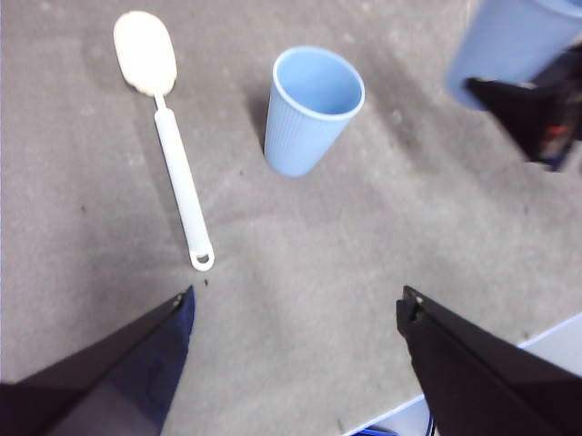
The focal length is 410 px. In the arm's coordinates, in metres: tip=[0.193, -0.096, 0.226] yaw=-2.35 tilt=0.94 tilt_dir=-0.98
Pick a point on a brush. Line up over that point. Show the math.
Brush: pixel (174, 154)
Spot straight below the gripper: (223, 402)
Error right in the image ≈ -0.067 m
Error up in the image ≈ 0.206 m
Image right, in the arm's axes = (cos(yaw), sin(yaw)) = (cos(-2.35), sin(-2.35)) = (-0.703, -0.711)
Image up, in the arm's axes = (-sin(yaw), cos(yaw)) = (0.711, -0.703)
Move = error right × image right + error up × image up = -0.067 × (-0.703, -0.711) + 0.206 × (0.711, -0.703) = (0.194, -0.097) m
Goal = tip + move = (0.193, -0.096) + (0.194, -0.097) = (0.387, -0.193) m
Distance to move = √(0.194² + (-0.097)²) = 0.217 m
Lined up to begin with (within 0.02 m)? 0.217 ≥ 0.02, so no
